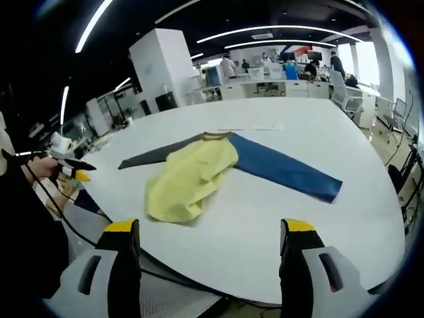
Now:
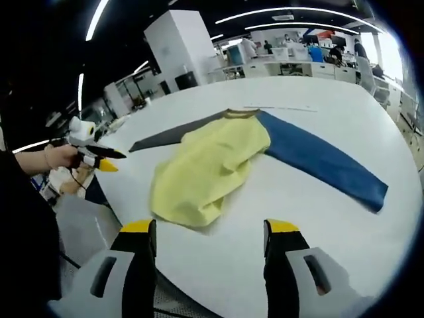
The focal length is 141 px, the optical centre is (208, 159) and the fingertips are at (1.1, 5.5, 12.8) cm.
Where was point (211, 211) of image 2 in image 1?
[194, 209]
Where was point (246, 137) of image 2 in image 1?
[219, 155]
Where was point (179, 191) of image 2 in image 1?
[168, 197]
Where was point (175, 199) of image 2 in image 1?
[166, 204]
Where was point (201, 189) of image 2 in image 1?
[185, 195]
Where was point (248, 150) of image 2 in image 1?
[220, 165]
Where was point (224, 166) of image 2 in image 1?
[202, 177]
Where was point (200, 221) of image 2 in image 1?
[187, 216]
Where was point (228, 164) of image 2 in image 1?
[205, 176]
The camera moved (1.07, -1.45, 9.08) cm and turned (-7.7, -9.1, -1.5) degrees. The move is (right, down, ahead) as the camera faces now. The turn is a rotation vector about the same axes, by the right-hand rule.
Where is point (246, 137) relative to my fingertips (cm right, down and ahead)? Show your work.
Same point in image 1: (219, 155)
Lens distortion: small
Without the rotation = (219, 155) rotated by (7.7, 9.1, 1.5) degrees = (243, 136)
Disparity in x = 243 - 246 = -3 px, too small to triangulate
Estimated depth ≈ 35.6 cm
Right of the camera ≈ 9.7 cm
Down from the camera ≈ -5.8 cm
From the fingertips = (right, down, depth) - fingertips = (9.7, -5.8, 35.6) - (1.1, 5.5, 12.8) = (8.6, -11.3, 22.8) cm
Between the fingers? no
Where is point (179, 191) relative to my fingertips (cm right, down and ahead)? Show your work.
Same point in image 1: (168, 197)
Lens distortion: too large to triangulate
Estimated depth ≈ 28.8 cm
Right of the camera ≈ -6.3 cm
Down from the camera ≈ 6.7 cm
From the fingertips = (right, down, depth) - fingertips = (-6.3, 6.7, 28.8) - (1.1, 5.5, 12.8) = (-7.4, 1.2, 16.0) cm
Between the fingers? no
